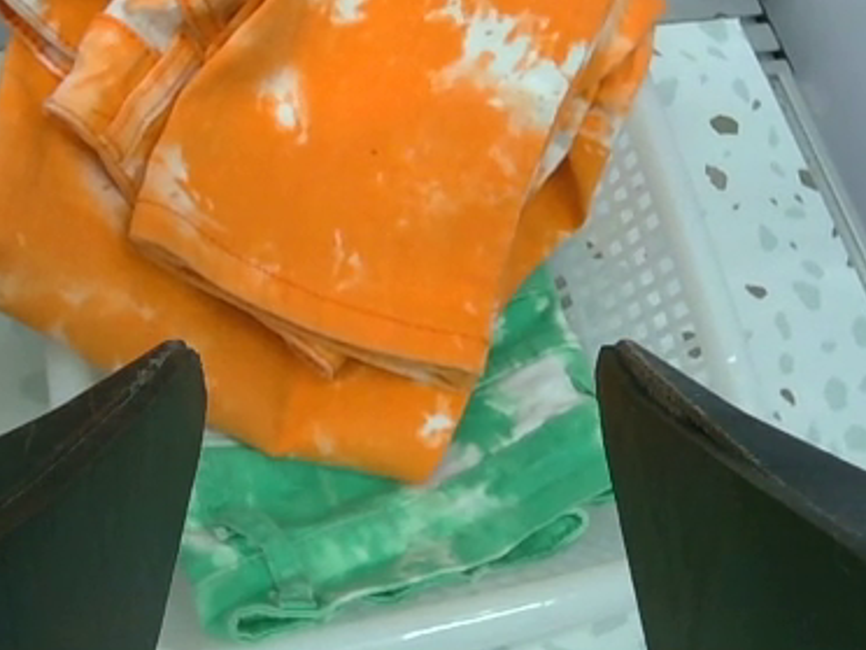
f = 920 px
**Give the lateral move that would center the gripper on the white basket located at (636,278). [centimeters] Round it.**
11 centimeters to the right

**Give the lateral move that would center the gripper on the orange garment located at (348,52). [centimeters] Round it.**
2 centimeters to the left

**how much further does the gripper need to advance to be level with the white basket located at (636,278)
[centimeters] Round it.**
About 18 centimeters

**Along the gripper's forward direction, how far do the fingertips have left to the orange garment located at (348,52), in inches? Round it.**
About 8 inches

